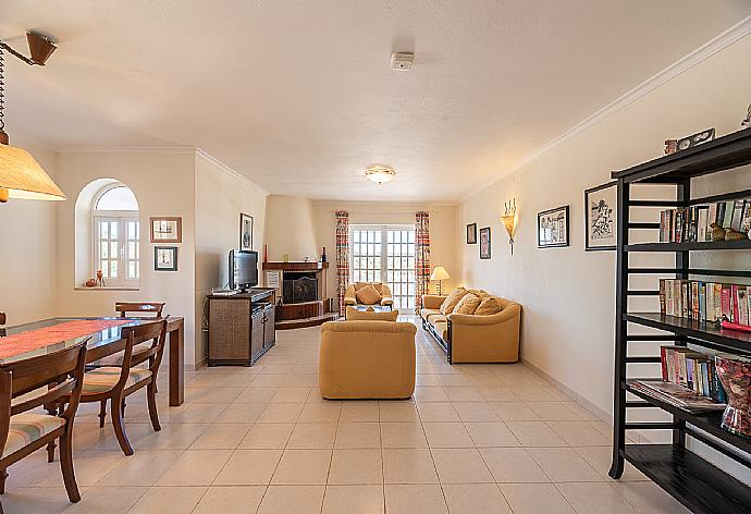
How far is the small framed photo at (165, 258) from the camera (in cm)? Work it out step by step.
Edges: (165, 245), (165, 271)
Physical size ≈ 31.3 cm
Size in pixels = 271 − 245 = 26 px
Focal length ≈ 440 px
Depth = focal length × physical size / size in pixels = 440 × 31.3 / 26 = 529.7 cm
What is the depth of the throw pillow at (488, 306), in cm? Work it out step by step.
Edges: (474, 311), (502, 308)
Physical size ≈ 38.7 cm
Size in pixels = √((502 − 474)² + (311 − 308)²) = 28 px
Depth = focal length × physical size / size in pixels = 440 × 38.7 / 28 = 608.1 cm
